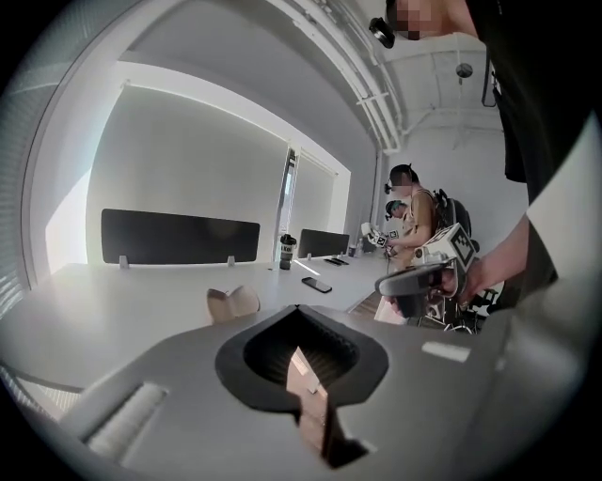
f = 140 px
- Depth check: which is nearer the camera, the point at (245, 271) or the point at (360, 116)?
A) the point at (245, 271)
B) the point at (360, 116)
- A
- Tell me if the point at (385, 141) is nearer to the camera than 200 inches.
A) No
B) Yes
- B
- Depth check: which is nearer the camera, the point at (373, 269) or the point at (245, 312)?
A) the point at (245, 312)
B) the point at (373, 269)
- A
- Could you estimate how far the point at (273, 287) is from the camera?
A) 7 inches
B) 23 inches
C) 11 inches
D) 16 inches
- B
